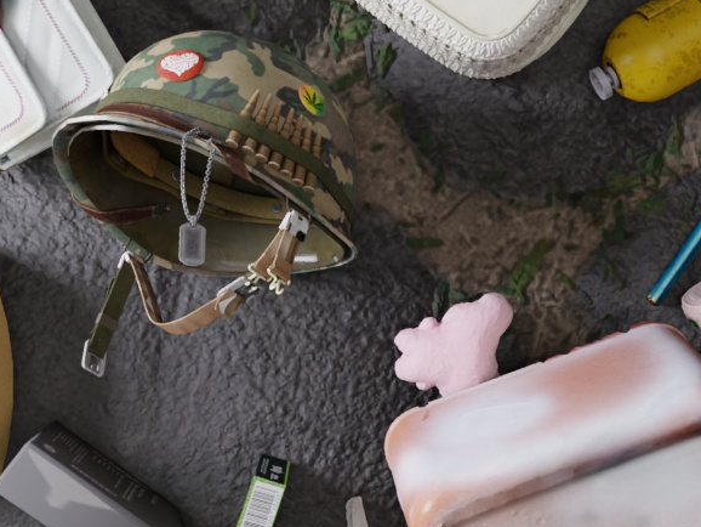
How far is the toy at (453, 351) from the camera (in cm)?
88.6
